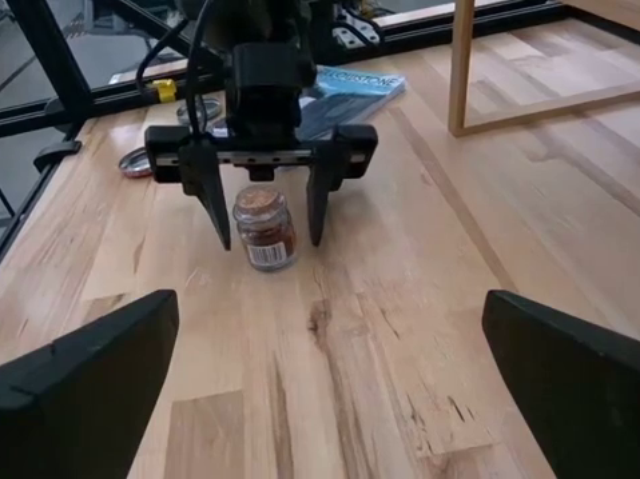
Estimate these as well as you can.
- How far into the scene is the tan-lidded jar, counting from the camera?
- 30.4 cm
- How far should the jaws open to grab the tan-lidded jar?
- 3.9 cm
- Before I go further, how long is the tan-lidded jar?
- 6.6 cm
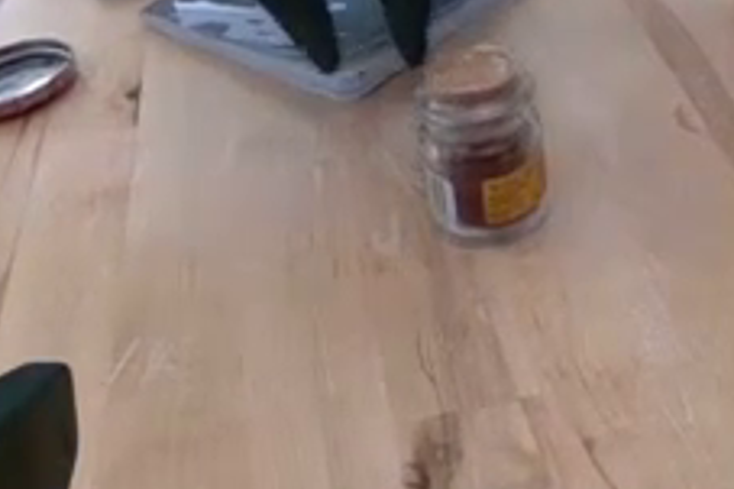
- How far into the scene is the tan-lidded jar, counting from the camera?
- 33.1 cm
